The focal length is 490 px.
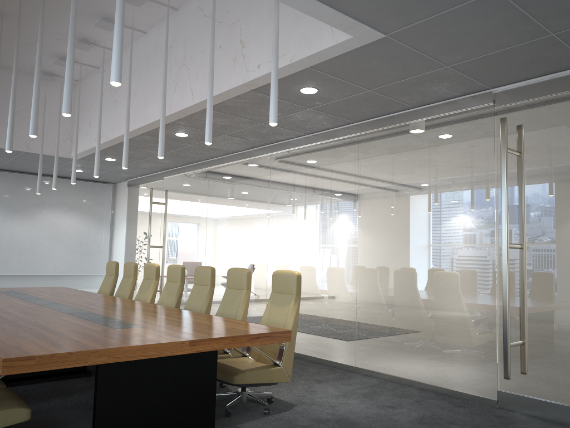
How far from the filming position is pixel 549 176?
511 centimetres

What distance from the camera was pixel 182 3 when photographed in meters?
6.80

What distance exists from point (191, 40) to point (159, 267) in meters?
3.45

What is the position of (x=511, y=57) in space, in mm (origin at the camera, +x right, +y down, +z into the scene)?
(2165, -1494, 4723)

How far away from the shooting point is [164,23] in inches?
286

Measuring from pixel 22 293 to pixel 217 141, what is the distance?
3.89 meters

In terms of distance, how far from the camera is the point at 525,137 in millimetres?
5329

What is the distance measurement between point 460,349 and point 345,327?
5.78 ft

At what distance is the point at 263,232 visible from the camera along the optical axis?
338 inches

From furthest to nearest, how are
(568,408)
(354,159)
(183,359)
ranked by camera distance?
(354,159), (568,408), (183,359)

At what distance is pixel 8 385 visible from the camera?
18.3ft

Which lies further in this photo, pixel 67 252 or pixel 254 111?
pixel 67 252

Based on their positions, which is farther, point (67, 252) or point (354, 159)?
point (67, 252)

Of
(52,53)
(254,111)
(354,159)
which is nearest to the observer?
(254,111)

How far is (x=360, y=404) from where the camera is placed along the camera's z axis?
17.4 feet

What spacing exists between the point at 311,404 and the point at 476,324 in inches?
80.5

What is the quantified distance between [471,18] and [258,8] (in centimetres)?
244

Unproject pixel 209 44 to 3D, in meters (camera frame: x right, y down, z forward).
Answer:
(-0.95, -2.14, 6.22)

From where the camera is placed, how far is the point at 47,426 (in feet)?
14.3

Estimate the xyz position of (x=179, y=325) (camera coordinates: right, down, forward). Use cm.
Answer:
(-97, 103, 456)

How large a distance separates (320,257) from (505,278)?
9.60ft

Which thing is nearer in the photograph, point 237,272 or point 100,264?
point 237,272

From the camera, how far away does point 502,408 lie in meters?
5.26
